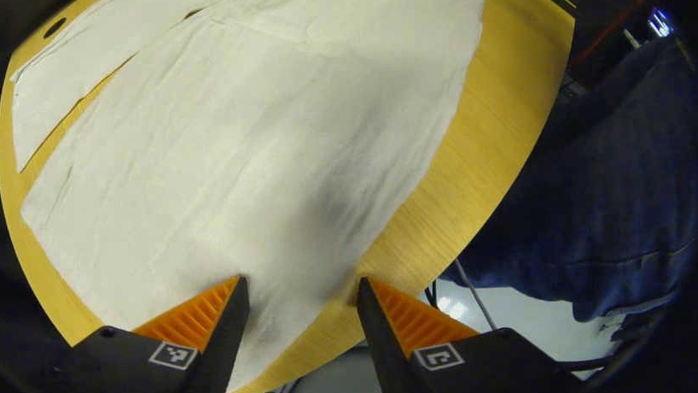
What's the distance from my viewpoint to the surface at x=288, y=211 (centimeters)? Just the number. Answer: 15.0
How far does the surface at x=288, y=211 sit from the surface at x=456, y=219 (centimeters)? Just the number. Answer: 10.4
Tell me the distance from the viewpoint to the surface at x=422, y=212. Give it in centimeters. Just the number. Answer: 16.3
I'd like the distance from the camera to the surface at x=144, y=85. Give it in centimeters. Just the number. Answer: 14.6
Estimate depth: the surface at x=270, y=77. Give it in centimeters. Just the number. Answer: 15.8
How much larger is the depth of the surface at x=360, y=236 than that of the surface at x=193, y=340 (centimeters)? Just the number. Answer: 7.7
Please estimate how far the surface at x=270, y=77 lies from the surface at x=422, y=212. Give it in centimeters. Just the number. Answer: 13.8
